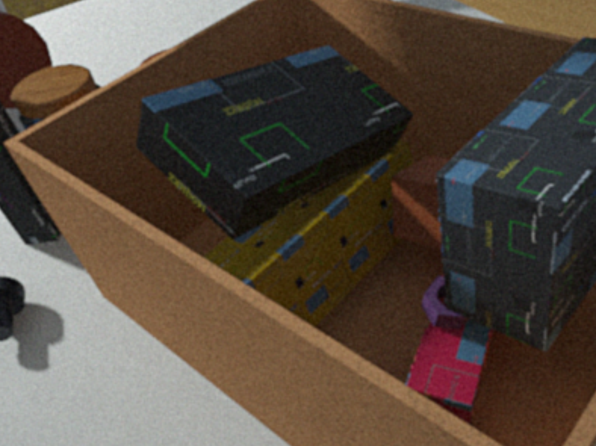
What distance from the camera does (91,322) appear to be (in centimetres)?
49.8

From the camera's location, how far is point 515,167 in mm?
264

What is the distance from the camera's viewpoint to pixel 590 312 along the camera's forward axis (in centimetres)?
42.2

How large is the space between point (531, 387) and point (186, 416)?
0.831ft

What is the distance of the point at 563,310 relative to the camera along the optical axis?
0.289m

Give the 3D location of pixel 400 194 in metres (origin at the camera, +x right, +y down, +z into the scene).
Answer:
(0.079, -0.022, 0.434)

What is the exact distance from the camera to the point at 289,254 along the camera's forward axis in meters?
0.400

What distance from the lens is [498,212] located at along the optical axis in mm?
259

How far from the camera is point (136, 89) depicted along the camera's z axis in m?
0.461

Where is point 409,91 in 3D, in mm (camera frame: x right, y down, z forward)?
(101, -118, 516)

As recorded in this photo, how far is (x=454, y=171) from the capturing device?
0.272 m

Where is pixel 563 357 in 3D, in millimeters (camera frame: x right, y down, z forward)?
(195, 98, 397)

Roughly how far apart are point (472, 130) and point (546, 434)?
0.259m

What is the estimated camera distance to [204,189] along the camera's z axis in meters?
0.338
